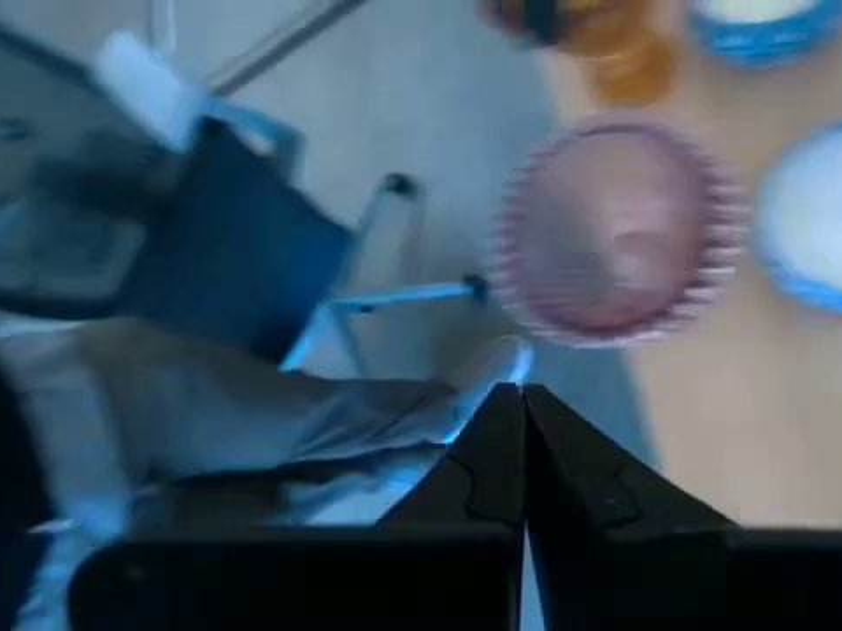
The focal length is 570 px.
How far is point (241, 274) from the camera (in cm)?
106.1
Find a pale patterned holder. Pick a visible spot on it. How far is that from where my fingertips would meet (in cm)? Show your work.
Where the fingertips would meet: pixel (526, 411), depth ≈ 10.9 cm
Pale patterned holder: pixel (620, 228), depth ≈ 16.9 cm
Ahead = object depth - fingertip depth = 16.9 - 10.9 = 6.0 cm
Right of the fingertips ≈ 3.4 cm
Down from the fingertips ≈ -4.4 cm
Total distance = √(ahead² + right² + down²) = √(6.0² + 3.4² + (-4.4)²) = 8.2 cm
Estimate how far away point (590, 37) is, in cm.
19.9
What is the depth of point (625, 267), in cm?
16.7
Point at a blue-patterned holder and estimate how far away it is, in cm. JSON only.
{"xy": [763, 44], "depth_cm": 20.7}
